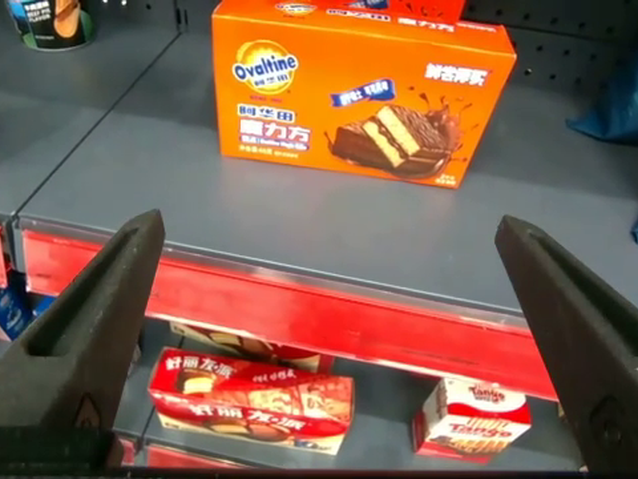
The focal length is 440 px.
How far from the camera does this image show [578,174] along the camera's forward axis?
354 millimetres

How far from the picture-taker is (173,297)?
0.856 ft

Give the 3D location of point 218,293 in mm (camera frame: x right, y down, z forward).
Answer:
(-60, 32, 256)

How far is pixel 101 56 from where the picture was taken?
1.290ft

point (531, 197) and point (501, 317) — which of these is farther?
point (531, 197)

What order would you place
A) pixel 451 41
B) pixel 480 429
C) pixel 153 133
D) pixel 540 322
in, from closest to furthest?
pixel 540 322 < pixel 451 41 < pixel 153 133 < pixel 480 429

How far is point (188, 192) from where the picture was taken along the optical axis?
0.940 feet

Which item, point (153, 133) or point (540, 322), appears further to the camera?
point (153, 133)

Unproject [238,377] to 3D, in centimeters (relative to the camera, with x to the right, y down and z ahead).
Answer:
(-9.9, 16.8, 52.5)

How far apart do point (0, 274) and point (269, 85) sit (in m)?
0.211

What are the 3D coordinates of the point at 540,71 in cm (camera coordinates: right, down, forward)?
(22.3, -17.0, 44.4)

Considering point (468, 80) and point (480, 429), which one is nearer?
point (468, 80)

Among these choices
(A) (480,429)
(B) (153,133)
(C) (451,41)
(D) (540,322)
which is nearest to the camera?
(D) (540,322)

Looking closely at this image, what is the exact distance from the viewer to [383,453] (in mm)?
592

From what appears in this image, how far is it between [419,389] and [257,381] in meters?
0.260

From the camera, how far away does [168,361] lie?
0.525 m

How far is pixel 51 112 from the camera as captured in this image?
0.331m

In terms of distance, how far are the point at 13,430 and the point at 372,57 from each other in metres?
0.245

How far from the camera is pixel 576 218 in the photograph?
0.315m

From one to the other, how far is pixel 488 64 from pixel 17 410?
267 mm

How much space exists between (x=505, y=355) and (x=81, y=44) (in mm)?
447

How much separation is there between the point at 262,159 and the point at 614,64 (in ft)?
1.220

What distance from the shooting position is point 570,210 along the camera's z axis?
1.051ft
